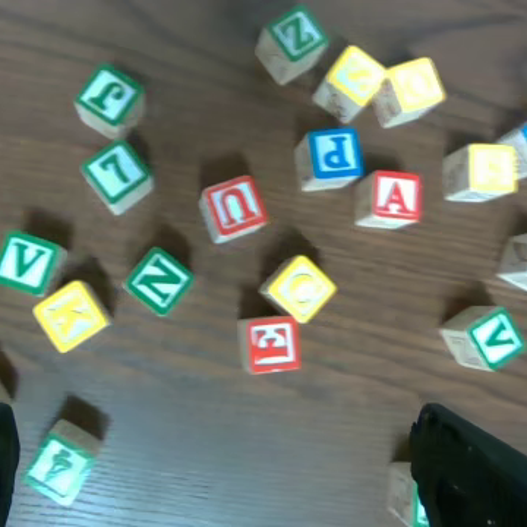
### Could you tell me the width of the yellow cube at pixel (69,314)?
1.3 in

### How far does the pale yellow-faced cube at pixel (349,87) lie from the point of view of this shot?
11.5 in

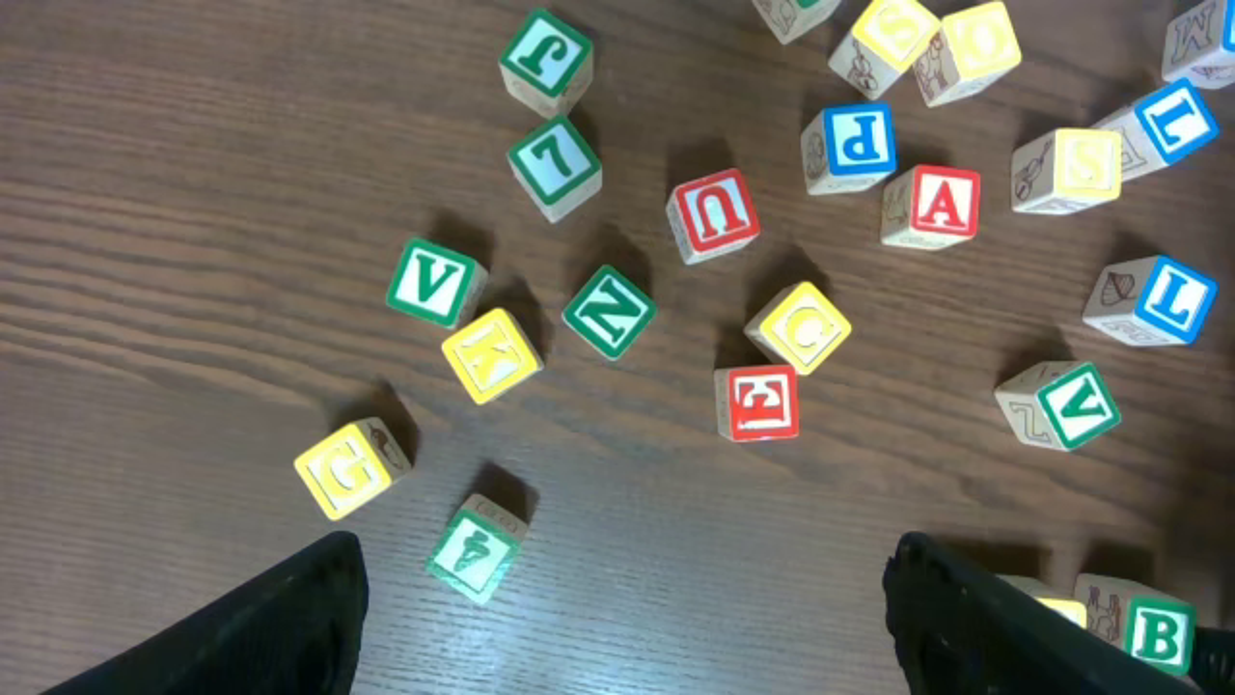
### Could you tell me the width of the pale yellow-faced cube at pixel (491,354)?
1.2 in

### How far does the green block at pixel (610,311) lie from the point of view of this shot?
10.3 in

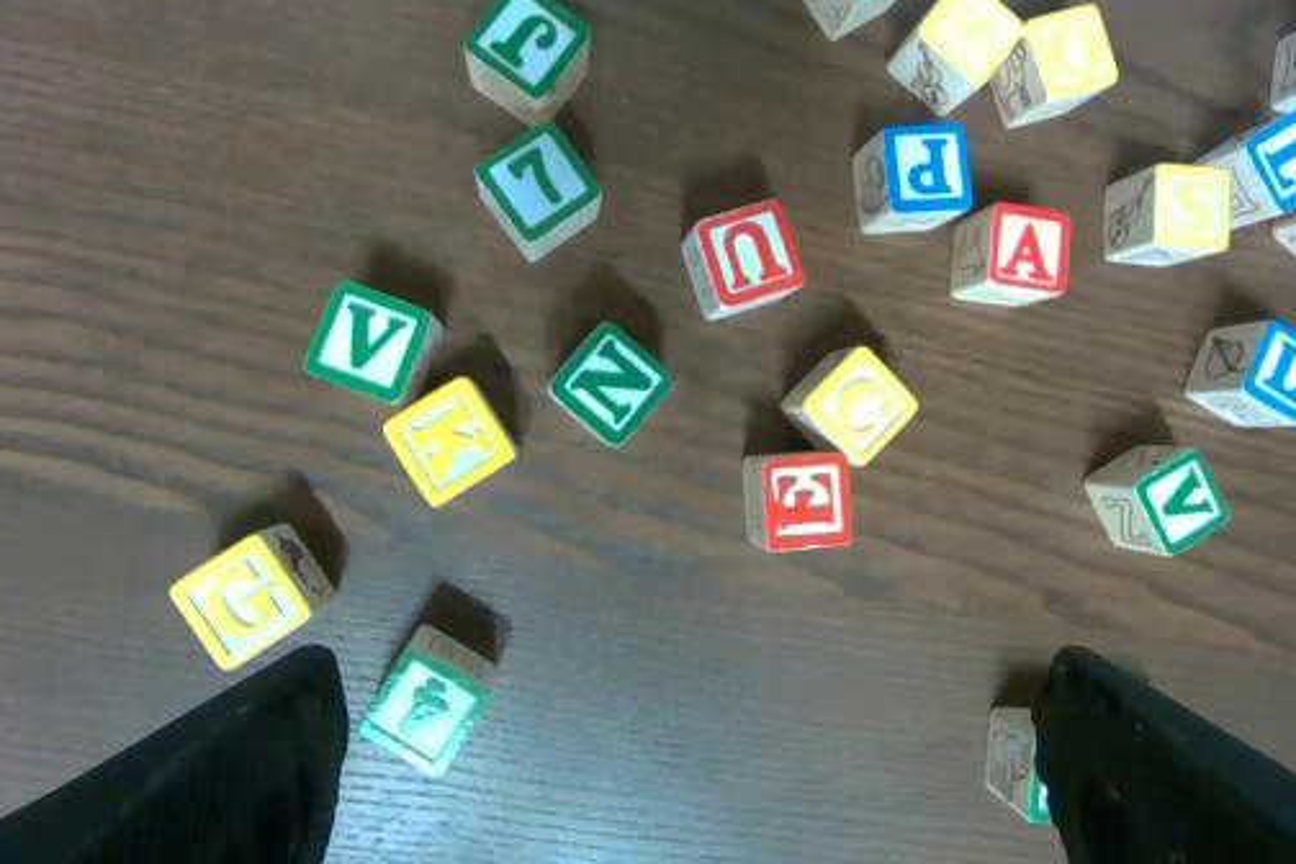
### How far does the pale yellow-faced cube at pixel (950,55) lie from the point of view of this shot?
11.3 in

